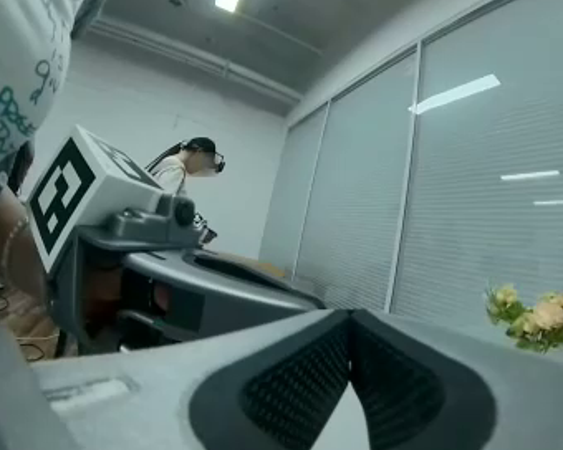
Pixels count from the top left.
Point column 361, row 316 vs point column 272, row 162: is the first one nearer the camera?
Yes
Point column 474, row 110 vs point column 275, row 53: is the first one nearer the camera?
Yes
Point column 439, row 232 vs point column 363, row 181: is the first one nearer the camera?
Yes
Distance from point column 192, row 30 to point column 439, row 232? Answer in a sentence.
The segment joining point column 439, row 232 and point column 192, row 30 has a length of 3.79 m.
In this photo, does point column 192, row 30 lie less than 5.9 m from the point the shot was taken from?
Yes
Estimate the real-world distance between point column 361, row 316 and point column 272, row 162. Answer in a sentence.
The distance from point column 361, row 316 to point column 272, row 162 is 3.38 m.
